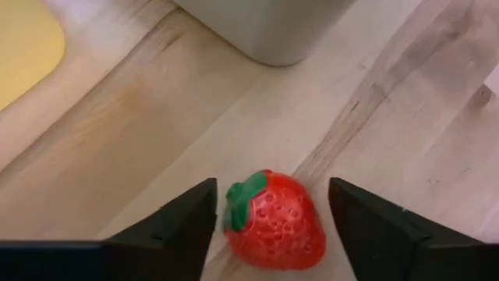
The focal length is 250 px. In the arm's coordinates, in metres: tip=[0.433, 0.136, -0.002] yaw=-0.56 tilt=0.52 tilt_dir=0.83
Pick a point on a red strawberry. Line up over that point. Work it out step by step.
Red strawberry: pixel (273, 222)
Going straight down, the gripper lands at: (275, 186)
Error right in the image: about -0.004 m
Error up in the image: about -0.012 m
Image right, in the arm's axes = (cos(yaw), sin(yaw)) = (cos(-0.56), sin(-0.56)) = (0.847, -0.531)
Image up, in the arm's axes = (-sin(yaw), cos(yaw)) = (0.531, 0.847)
Move = error right * image right + error up * image up = -0.004 * (0.847, -0.531) + (-0.012) * (0.531, 0.847) = (-0.010, -0.008) m
New position = tip + move = (0.433, 0.136) + (-0.010, -0.008) = (0.423, 0.128) m
Length of the move = sqrt((-0.010)^2 + (-0.008)^2) = 0.013 m
Lined up already (within 0.02 m)? 0.013 < 0.02, so yes
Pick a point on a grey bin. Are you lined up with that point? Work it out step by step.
Grey bin: pixel (269, 27)
Going straight down, the gripper lands at: (275, 186)
Error right in the image: about -0.005 m
Error up in the image: about 0.061 m
Image right, in the arm's axes = (cos(yaw), sin(yaw)) = (cos(-0.56), sin(-0.56)) = (0.847, -0.531)
Image up, in the arm's axes = (-sin(yaw), cos(yaw)) = (0.531, 0.847)
Move = error right * image right + error up * image up = -0.005 * (0.847, -0.531) + 0.061 * (0.531, 0.847) = (0.028, 0.054) m
New position = tip + move = (0.433, 0.136) + (0.028, 0.054) = (0.461, 0.190) m
Length of the move = sqrt(0.028^2 + 0.054^2) = 0.061 m
Lined up (within 0.02 m)? 0.061 >= 0.02, so no
